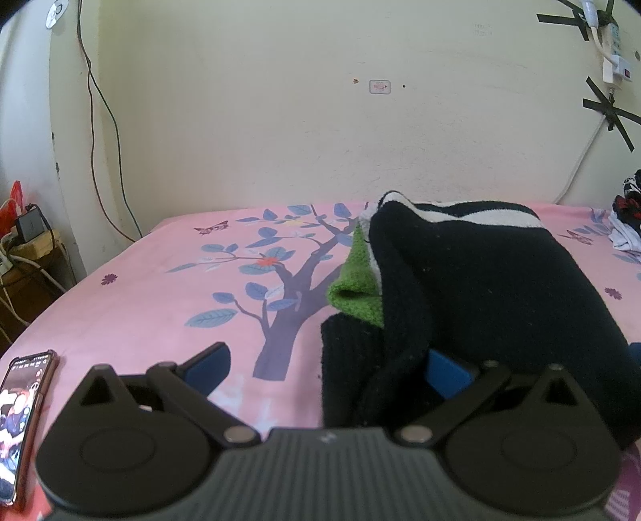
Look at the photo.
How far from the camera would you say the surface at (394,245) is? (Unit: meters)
0.150

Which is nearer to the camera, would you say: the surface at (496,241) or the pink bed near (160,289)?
surface at (496,241)

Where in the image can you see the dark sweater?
(481,289)

